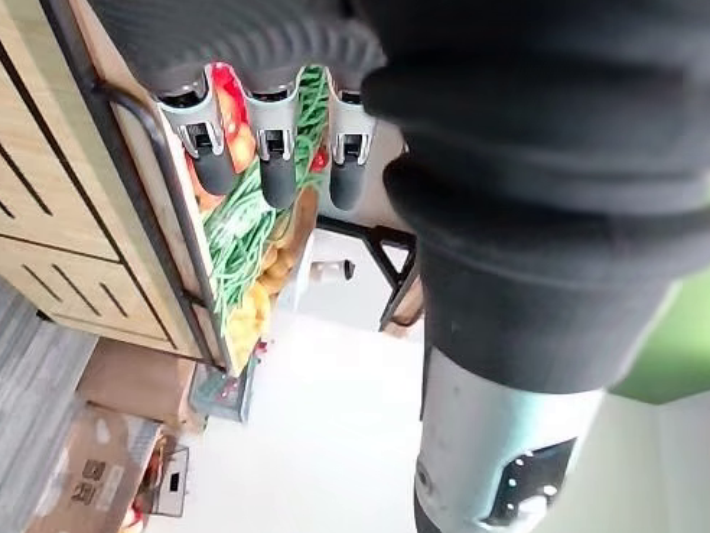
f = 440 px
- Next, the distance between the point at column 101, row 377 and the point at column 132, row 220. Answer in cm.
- approximately 108.1 cm
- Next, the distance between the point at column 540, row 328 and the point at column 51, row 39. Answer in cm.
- approximately 47.1 cm
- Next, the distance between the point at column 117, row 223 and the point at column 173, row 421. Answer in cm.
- approximately 105.6 cm
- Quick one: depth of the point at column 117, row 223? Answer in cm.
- approximately 62.2 cm
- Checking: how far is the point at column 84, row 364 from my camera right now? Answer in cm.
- approximately 139.4 cm
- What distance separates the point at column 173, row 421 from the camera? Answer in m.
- approximately 1.443 m
